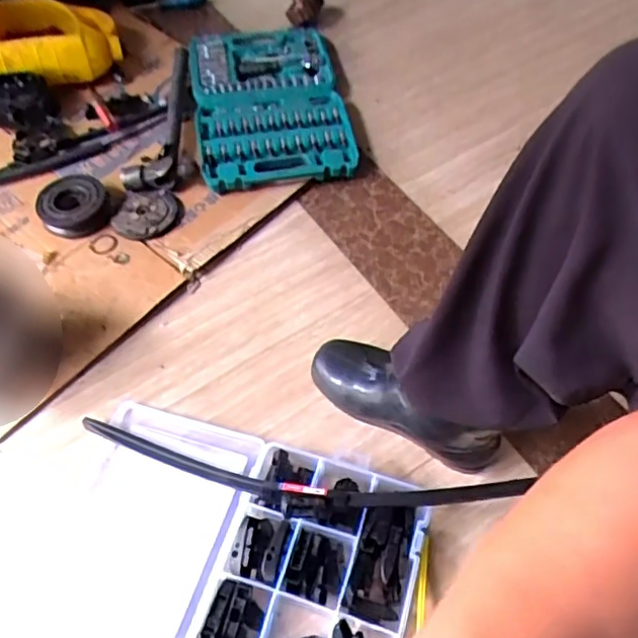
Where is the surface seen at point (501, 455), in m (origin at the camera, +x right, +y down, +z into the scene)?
(0.218, 0.163, 0.721)

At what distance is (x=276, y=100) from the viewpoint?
998 millimetres

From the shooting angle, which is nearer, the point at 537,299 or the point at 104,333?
the point at 537,299

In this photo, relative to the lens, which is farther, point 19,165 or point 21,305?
point 19,165

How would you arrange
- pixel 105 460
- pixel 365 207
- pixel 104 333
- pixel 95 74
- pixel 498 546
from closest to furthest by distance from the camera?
1. pixel 498 546
2. pixel 105 460
3. pixel 104 333
4. pixel 365 207
5. pixel 95 74

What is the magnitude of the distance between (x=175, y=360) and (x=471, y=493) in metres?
0.41

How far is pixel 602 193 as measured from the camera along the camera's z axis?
13.42 inches

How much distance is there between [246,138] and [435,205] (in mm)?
321

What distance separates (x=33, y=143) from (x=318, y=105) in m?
0.47

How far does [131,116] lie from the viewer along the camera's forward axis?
1.06 m

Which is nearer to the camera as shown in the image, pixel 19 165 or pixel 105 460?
pixel 105 460

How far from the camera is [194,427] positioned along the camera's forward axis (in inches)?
29.47

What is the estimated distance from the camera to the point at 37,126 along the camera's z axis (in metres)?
1.01

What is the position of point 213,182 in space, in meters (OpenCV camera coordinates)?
(-0.162, -0.209, 0.925)

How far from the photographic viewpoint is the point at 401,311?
854mm

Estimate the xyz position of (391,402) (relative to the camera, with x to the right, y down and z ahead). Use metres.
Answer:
(0.084, 0.097, 0.702)

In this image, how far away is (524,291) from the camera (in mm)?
453

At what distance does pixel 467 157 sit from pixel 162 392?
637 mm

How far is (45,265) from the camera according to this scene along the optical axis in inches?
35.00

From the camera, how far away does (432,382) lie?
536 millimetres

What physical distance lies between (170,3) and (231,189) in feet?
1.69

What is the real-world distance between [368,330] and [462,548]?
297mm

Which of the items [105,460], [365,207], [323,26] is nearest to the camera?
[105,460]
